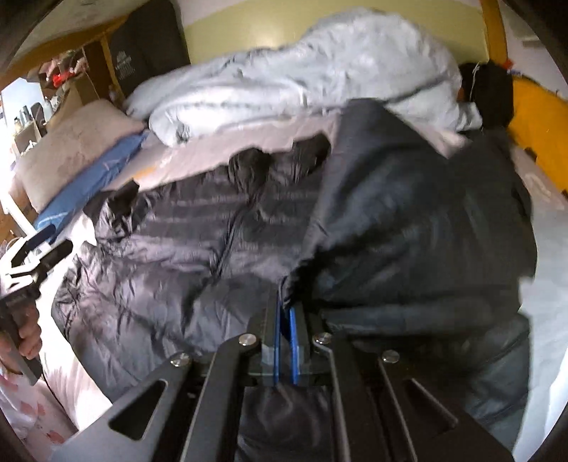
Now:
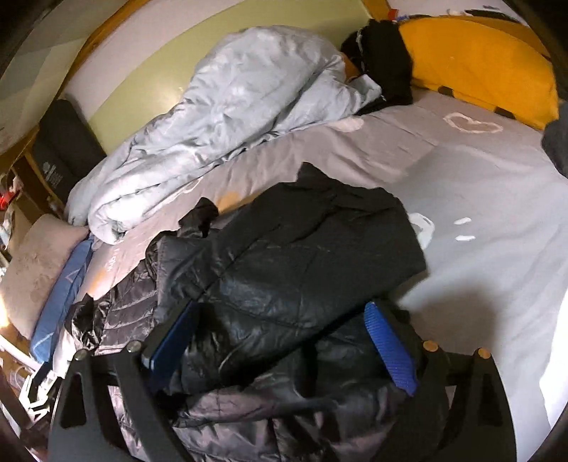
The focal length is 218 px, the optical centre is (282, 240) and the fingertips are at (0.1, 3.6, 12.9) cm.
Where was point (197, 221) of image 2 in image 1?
[314, 150]
